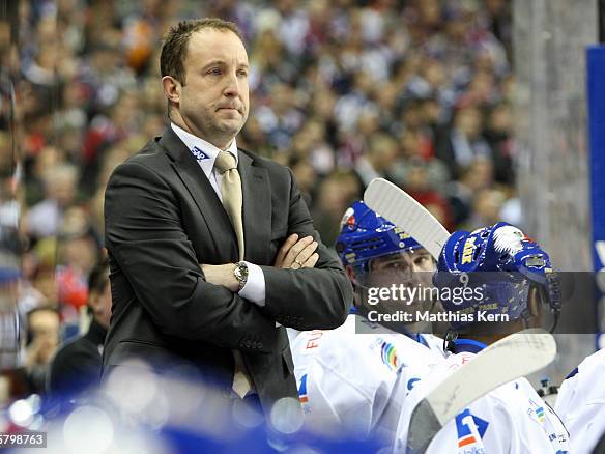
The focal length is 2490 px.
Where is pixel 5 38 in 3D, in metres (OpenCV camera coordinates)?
(-0.90, -0.57, 7.52)

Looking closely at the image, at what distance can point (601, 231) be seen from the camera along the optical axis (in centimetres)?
1224

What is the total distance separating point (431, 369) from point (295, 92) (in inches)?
934

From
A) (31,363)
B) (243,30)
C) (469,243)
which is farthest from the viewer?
(243,30)

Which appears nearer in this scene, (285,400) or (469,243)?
(285,400)

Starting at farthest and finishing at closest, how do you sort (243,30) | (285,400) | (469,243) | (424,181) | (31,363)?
1. (243,30)
2. (424,181)
3. (31,363)
4. (469,243)
5. (285,400)

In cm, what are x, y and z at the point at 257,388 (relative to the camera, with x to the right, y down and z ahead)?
(-13, 47, 735)

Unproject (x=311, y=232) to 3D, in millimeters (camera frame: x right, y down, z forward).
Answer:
(28, 18, 7973)

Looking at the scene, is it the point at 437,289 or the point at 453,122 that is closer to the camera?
the point at 437,289

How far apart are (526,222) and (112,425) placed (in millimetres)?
10198

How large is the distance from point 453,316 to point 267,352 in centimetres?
58

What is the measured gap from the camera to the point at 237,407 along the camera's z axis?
4.90 metres

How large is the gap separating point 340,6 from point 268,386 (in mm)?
28246

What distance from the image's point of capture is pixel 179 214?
7.44 metres

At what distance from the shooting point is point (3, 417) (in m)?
6.58

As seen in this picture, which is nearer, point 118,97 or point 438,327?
point 438,327

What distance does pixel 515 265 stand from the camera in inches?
277

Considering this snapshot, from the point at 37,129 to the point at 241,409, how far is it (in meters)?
18.8

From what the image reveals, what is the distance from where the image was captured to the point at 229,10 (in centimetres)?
3387

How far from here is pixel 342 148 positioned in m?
29.2

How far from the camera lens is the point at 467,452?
21.1ft

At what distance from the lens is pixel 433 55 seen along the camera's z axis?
3432 centimetres

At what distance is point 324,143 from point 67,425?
2571 centimetres
